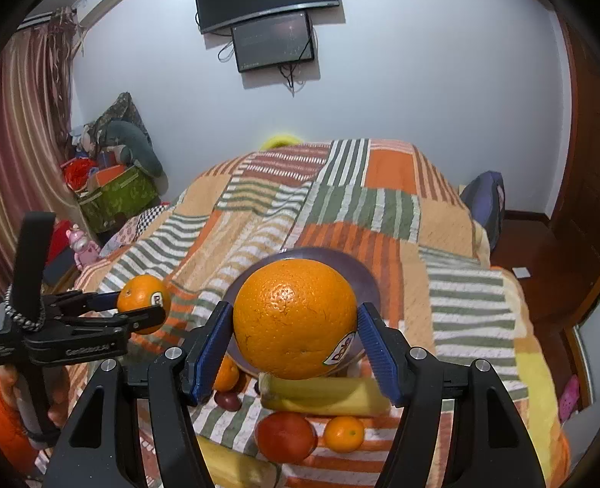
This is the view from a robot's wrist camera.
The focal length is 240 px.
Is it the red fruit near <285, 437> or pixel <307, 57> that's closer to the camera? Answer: The red fruit near <285, 437>.
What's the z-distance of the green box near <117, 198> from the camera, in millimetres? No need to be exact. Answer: 1110 mm.
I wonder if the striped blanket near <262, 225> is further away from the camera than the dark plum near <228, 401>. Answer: Yes.
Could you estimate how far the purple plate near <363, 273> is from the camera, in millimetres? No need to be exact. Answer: 283 mm.
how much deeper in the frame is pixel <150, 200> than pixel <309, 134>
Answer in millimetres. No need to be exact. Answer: 211 mm.
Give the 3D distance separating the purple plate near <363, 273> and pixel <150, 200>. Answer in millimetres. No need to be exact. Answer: 1630 mm.
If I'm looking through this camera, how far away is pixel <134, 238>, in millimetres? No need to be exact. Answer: 796 mm.
